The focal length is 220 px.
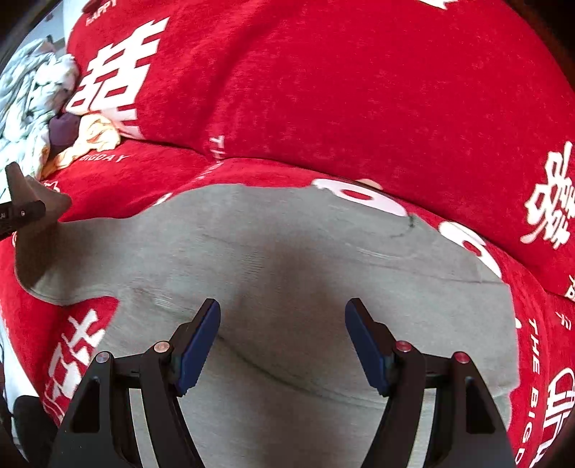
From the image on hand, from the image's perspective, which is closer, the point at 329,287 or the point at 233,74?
the point at 329,287

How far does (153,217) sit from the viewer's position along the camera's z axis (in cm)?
23.1

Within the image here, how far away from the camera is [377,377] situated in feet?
0.221

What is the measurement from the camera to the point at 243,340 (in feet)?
0.493

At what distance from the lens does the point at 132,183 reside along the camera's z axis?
0.297m

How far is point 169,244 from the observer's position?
20.2 cm

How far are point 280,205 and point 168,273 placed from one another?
13.7 centimetres

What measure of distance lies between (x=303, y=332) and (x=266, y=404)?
0.062m

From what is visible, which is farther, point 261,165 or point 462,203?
point 261,165

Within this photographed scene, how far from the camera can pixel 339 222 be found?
23.9cm

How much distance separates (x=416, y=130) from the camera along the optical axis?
19.6 cm

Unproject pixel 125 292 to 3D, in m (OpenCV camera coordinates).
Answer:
(-0.139, 0.042, 0.157)

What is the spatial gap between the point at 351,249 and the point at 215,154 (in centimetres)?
29.1

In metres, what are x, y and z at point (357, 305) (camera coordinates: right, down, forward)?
(0.038, 0.031, 0.106)

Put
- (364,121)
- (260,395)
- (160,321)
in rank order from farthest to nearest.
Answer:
(364,121) → (160,321) → (260,395)

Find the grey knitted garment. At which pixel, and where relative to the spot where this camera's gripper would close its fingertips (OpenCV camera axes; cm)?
[287,266], offset (0.4, -1.8, 6.5)

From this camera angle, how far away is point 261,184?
0.277 meters

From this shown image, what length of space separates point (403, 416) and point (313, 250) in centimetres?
17.3
